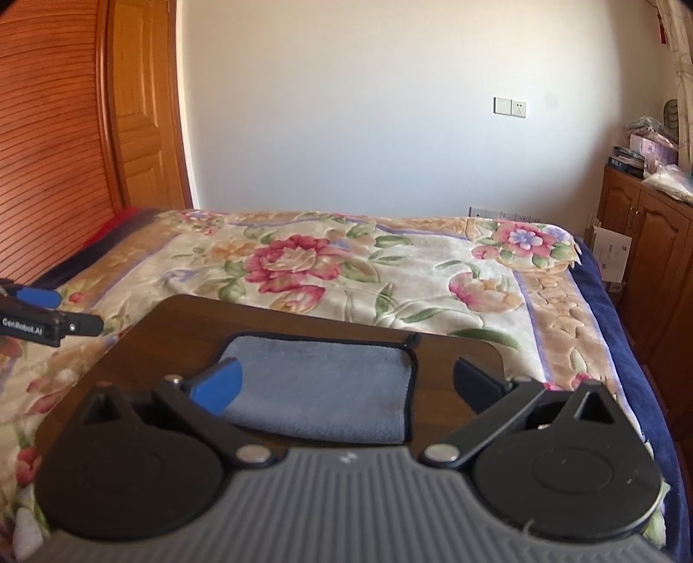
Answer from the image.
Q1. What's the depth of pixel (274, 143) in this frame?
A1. Looks like 162.3 centimetres.

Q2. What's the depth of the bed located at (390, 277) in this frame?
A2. Looks like 68.8 centimetres.

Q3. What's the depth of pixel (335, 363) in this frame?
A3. Looks like 44.3 centimetres.

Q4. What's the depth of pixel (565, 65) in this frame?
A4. Looks like 101.1 centimetres.

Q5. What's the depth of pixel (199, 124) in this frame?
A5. Looks like 166.1 centimetres.

